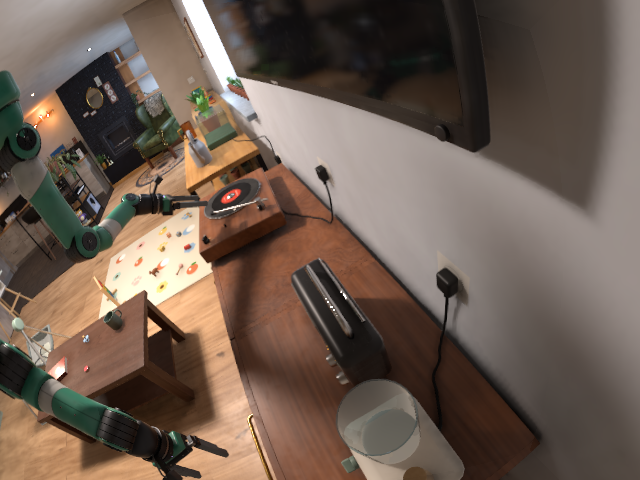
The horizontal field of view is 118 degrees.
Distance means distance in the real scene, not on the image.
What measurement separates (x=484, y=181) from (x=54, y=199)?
837mm

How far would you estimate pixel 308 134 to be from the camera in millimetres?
809

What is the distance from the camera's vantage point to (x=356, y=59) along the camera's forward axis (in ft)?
0.828

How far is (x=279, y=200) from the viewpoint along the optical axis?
46.38 inches

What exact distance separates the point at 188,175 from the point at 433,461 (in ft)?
5.516

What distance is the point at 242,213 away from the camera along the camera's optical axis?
106.1cm

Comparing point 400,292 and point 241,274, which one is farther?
point 241,274

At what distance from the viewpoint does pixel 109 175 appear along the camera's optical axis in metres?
5.121

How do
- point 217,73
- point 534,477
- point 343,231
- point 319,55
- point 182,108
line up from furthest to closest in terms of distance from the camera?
point 182,108 > point 217,73 > point 343,231 > point 534,477 > point 319,55

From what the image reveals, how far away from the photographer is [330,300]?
515 millimetres

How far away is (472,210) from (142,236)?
351.2 cm

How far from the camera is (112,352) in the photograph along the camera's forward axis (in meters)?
1.279

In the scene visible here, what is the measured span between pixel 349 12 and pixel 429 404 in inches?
23.59

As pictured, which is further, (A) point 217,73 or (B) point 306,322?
(A) point 217,73

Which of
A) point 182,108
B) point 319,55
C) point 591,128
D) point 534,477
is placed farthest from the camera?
point 182,108

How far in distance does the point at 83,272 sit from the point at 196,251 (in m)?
2.039

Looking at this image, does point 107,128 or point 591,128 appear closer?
point 591,128

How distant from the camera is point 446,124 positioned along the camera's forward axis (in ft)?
0.652

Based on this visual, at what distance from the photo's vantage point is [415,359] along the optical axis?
573 mm

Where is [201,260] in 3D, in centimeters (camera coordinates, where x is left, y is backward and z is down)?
(94.1, -234.2, 16.3)

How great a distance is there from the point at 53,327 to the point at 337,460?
11.951 ft

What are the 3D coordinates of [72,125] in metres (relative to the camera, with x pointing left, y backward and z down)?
(4.999, -4.571, -2.313)

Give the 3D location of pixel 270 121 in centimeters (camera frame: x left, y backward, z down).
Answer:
(20.5, -120.9, -49.0)
